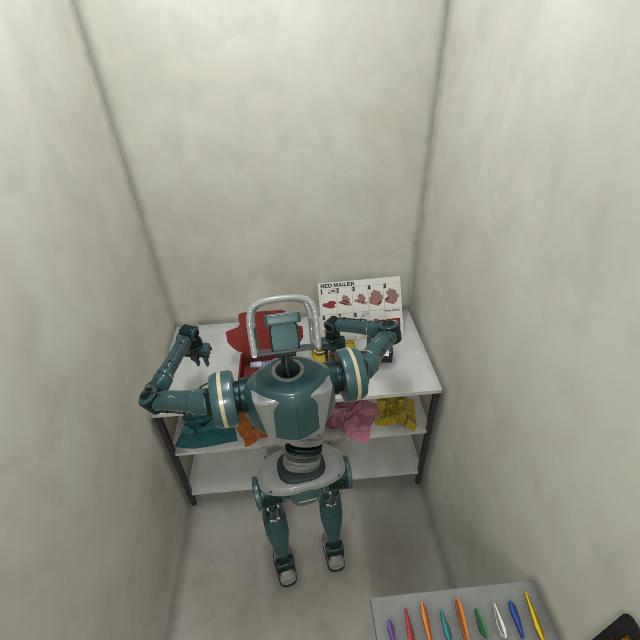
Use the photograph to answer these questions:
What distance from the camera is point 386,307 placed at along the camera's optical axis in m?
2.111

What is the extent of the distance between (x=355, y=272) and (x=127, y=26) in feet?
4.436

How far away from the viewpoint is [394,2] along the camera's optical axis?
146.8 cm

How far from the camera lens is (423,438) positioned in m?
2.116

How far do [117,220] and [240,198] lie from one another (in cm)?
51.9

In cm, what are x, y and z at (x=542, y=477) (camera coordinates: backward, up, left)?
(-111.7, -42.5, -60.1)

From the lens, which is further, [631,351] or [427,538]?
[427,538]

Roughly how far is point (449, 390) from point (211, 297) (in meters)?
1.259

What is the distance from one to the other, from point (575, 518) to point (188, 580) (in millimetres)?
1774

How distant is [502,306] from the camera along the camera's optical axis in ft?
4.148

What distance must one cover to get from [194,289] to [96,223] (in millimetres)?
716

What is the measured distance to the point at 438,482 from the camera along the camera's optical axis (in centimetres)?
203.7

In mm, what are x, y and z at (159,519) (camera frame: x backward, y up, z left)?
(-1819, -877, 705)

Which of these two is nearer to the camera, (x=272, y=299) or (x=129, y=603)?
(x=272, y=299)

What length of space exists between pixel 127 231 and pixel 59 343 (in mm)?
695

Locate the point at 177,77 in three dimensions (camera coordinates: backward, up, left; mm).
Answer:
(-1551, 909, 534)

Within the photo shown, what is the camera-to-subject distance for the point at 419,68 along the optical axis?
160.1 cm

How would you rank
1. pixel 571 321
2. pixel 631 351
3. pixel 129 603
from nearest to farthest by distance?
1. pixel 631 351
2. pixel 571 321
3. pixel 129 603

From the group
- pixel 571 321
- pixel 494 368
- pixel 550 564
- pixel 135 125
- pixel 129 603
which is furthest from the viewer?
pixel 135 125

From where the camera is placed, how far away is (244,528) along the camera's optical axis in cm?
217.7

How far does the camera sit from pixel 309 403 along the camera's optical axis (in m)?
1.235

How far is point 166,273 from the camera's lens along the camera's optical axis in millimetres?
2053

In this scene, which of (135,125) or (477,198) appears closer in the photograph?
(477,198)
